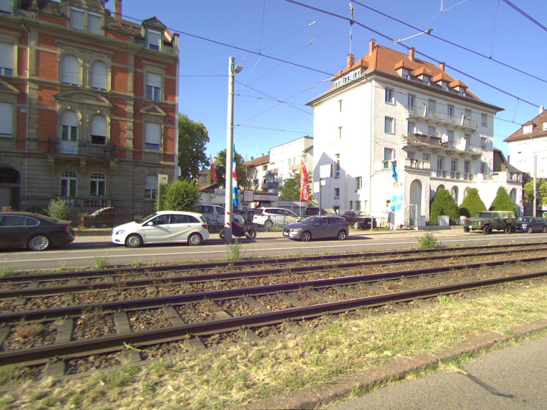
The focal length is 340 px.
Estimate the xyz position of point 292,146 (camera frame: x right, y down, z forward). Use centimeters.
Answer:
(378, -1136, 6735)

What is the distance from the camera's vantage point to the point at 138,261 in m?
9.29

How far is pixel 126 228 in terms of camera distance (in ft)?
50.5

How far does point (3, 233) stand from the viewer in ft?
44.2

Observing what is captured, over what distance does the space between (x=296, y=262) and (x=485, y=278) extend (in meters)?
4.76

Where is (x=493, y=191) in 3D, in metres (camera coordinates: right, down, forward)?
(27.49, -1.56, 40.49)

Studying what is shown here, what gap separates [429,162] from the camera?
4079cm

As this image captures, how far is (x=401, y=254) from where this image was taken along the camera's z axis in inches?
464

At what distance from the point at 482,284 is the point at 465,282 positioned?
40 cm

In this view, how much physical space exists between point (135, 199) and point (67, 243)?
10.5 m

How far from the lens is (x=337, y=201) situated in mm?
40963

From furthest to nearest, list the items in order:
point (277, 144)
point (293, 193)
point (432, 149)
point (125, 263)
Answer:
point (277, 144) → point (293, 193) → point (432, 149) → point (125, 263)

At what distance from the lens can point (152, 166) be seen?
26056 millimetres

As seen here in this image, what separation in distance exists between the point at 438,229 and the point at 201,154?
4571 cm

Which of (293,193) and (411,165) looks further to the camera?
(293,193)

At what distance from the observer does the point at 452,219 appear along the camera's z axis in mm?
33851

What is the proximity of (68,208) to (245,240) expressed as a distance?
1214cm

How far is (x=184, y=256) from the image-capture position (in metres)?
11.3

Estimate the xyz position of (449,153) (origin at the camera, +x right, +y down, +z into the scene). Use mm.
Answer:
(22914, -6420, 42583)

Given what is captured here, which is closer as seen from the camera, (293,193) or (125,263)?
(125,263)

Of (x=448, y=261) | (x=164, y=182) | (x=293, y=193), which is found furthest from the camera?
(x=293, y=193)

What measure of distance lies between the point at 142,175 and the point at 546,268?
2453cm

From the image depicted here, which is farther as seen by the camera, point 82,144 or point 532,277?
point 82,144
